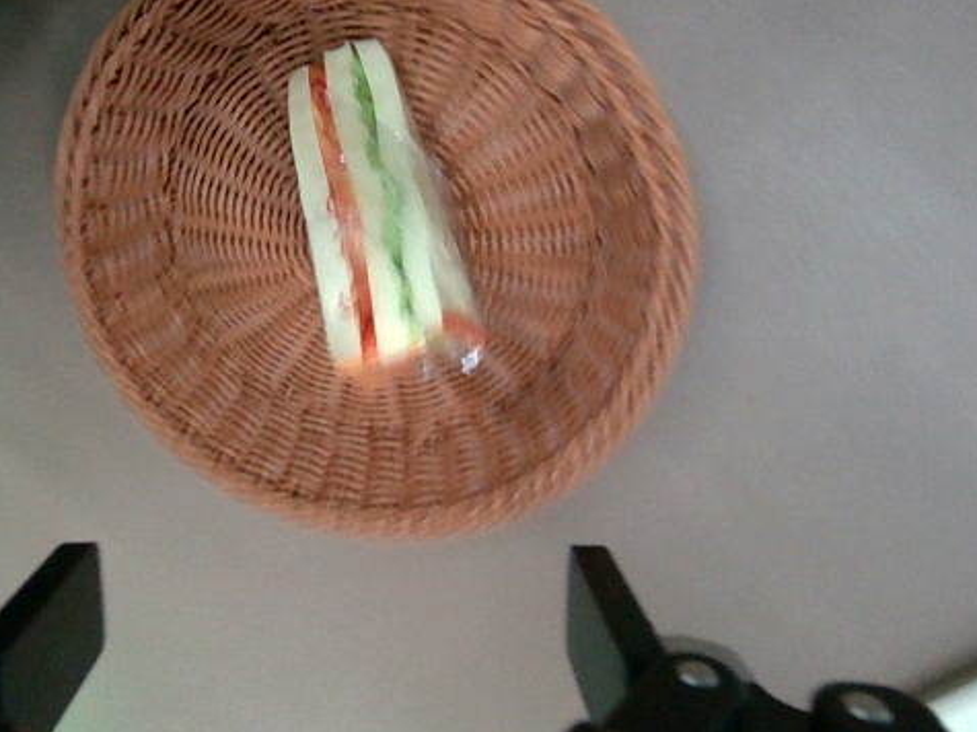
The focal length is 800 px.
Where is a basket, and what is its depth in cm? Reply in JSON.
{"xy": [167, 379], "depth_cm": 41.8}
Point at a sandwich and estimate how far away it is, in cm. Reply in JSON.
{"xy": [377, 225], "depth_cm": 30.2}
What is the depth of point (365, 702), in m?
0.519
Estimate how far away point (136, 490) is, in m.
0.498
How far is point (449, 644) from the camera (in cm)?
49.0
